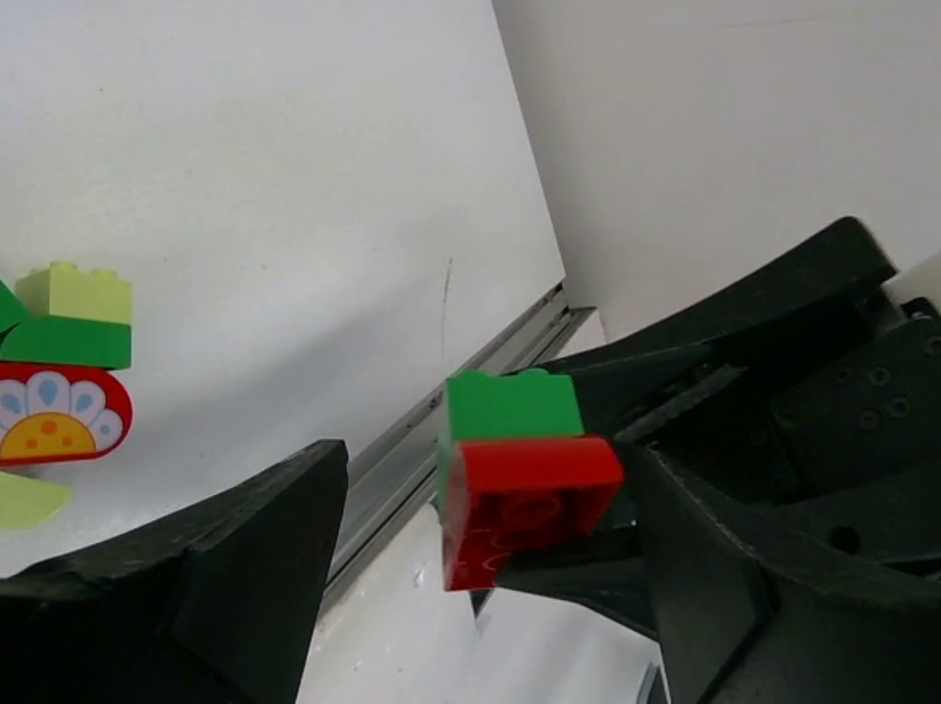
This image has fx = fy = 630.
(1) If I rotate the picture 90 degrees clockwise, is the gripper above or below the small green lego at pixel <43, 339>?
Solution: Below
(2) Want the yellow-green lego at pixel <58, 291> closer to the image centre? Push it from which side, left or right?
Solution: Left
